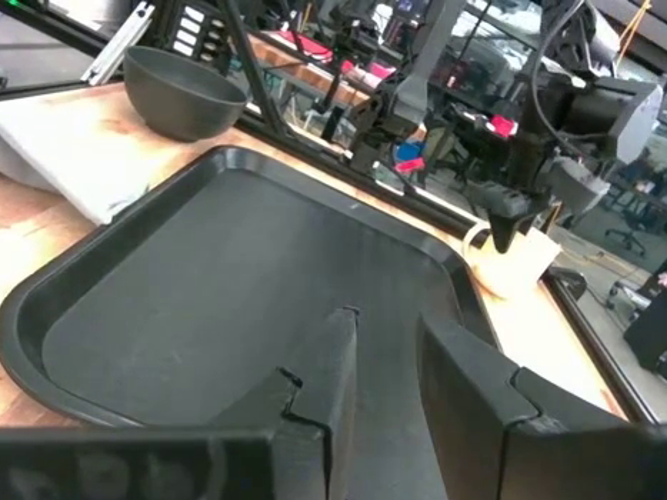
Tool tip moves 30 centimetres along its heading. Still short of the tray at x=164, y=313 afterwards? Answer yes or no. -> no
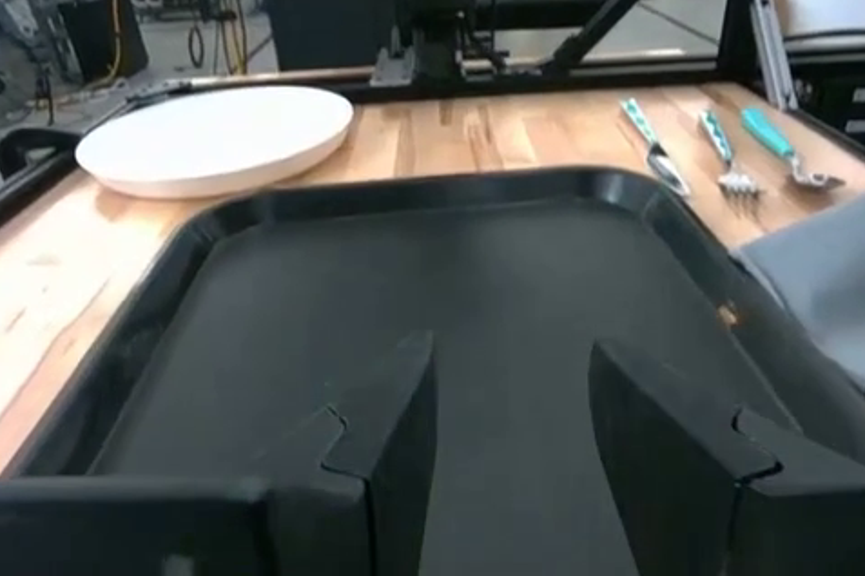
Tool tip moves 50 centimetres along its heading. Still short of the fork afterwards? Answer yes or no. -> no
